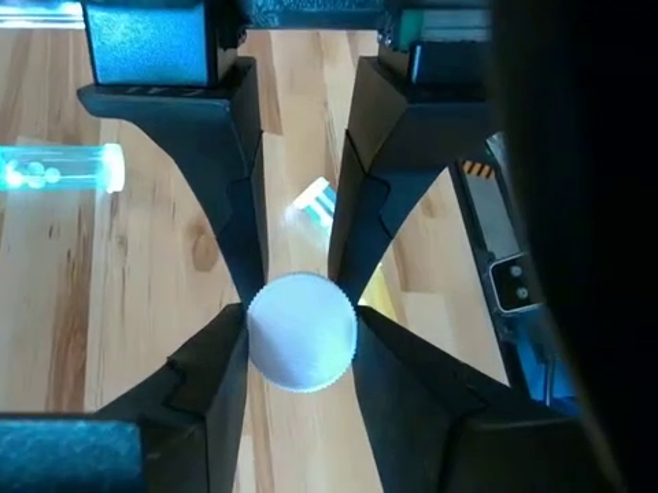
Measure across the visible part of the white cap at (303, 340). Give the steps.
Physical size ~ 2.7 cm
Opposite edges: (298, 272), (307, 391)
Size in the image = sqrt((307 - 298)**2 + (391 - 272)**2) = 119 px
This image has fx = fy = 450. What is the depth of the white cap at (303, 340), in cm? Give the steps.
Depth = focal length * physical size / size in the image = 450 * 2.7 / 119 = 10.2 cm
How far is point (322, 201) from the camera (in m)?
0.312
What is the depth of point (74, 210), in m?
0.248
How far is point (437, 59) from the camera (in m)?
0.094
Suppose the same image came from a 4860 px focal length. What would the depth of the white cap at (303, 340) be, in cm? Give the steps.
Depth = focal length * physical size / size in the image = 4860 * 2.7 / 119 = 110.3 cm
